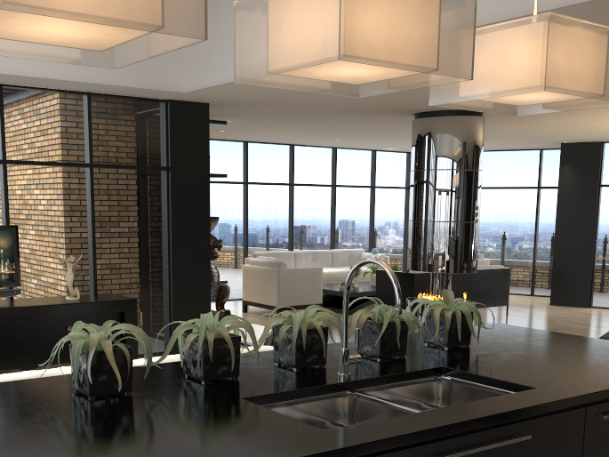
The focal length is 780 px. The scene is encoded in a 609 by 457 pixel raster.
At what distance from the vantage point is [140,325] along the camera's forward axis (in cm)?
847

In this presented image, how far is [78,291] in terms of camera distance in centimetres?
753

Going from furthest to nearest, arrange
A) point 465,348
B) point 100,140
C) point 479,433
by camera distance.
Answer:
1. point 100,140
2. point 465,348
3. point 479,433

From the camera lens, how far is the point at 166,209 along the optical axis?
860 cm

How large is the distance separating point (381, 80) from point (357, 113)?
6898mm

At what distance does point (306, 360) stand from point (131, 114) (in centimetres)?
610

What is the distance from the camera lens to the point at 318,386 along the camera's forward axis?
8.27 feet

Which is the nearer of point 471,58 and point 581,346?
point 471,58

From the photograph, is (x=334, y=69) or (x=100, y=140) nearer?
(x=334, y=69)

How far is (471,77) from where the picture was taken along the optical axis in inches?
101

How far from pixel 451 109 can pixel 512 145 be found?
5.40 meters

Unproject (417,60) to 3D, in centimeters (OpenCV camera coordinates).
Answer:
(33, -49, 242)

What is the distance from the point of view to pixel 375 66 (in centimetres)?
251

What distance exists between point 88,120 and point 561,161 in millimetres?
8487

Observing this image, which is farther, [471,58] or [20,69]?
[20,69]

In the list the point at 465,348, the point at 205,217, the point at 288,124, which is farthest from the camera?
the point at 288,124

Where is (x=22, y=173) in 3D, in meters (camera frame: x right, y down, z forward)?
(-2.72, -0.52, 7.71)

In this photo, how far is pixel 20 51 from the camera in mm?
2256

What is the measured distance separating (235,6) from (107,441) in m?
1.48

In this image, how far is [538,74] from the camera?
2806 millimetres

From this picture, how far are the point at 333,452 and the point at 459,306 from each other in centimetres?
155

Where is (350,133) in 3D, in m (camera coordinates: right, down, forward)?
(0.70, -1.41, 12.29)

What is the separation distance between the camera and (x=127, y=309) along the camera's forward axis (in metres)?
7.53
